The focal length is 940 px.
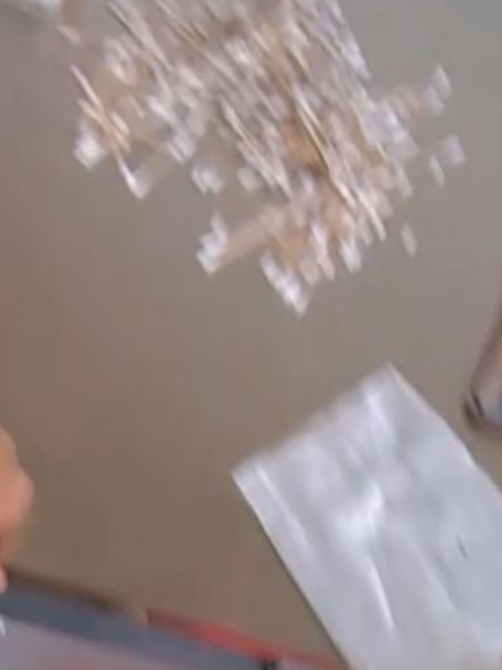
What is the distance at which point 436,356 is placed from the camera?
0.821 metres

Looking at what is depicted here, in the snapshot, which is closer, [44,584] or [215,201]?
[44,584]

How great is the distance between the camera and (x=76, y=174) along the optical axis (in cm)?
76.1

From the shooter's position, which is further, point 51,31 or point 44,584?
point 51,31

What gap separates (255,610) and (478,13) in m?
0.512

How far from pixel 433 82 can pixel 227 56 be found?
5.72 inches

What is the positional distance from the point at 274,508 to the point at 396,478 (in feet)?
0.224

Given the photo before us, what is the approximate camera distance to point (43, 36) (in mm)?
668

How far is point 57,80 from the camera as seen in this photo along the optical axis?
0.698m

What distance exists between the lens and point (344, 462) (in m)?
0.522

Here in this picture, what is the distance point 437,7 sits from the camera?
2.455 feet

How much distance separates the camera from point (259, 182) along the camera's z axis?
598 mm

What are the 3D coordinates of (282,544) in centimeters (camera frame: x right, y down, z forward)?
(1.5, 10.4, 50.7)

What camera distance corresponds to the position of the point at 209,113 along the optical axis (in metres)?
0.621

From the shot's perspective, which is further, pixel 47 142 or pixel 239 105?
pixel 47 142

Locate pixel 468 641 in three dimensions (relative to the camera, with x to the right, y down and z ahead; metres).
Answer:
(0.100, 0.140, 0.478)

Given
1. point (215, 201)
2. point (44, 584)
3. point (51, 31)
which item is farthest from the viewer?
point (51, 31)

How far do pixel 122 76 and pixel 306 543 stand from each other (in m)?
0.326

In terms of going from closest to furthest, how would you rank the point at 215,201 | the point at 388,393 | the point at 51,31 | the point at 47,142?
the point at 388,393 < the point at 215,201 < the point at 51,31 < the point at 47,142

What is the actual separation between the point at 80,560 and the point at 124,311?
36.9cm

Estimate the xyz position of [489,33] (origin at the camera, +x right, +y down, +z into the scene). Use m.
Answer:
(0.196, -0.247, 0.757)

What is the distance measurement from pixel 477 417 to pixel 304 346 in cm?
32.7

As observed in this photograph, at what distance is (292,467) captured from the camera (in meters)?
0.517
